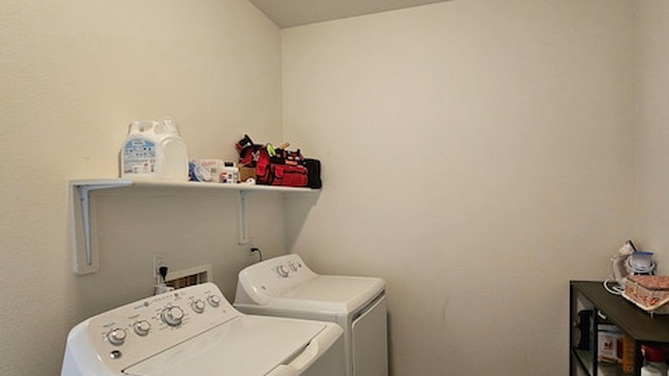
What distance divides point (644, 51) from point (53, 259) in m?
2.85

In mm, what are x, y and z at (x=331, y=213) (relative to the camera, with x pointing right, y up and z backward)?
(-5, -187, -2618)

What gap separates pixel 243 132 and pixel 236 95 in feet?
0.70

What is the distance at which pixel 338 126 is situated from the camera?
2.62 meters

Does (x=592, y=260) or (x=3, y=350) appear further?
(x=592, y=260)

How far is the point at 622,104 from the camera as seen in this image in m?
1.96

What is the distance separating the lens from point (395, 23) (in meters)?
2.48

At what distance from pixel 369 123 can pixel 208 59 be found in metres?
1.04

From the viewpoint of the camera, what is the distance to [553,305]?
2.04 metres

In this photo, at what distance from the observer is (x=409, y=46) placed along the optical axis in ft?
8.00

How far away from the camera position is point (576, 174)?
203 centimetres

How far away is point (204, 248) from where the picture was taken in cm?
200

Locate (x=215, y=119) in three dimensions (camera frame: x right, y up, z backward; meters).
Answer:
(-0.63, 0.37, -2.12)

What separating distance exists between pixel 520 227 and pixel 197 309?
6.00ft

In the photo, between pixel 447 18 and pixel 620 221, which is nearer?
pixel 620 221

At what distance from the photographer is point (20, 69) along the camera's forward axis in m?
1.30

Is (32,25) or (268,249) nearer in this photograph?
(32,25)

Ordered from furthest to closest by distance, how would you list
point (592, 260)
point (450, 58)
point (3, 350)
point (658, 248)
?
point (450, 58) > point (592, 260) > point (658, 248) > point (3, 350)

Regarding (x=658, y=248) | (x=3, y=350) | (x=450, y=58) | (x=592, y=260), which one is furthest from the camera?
(x=450, y=58)

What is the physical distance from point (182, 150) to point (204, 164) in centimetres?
18

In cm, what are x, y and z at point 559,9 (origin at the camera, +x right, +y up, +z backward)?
(134, 106, -210)

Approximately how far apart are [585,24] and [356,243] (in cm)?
194

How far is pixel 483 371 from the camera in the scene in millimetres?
2176
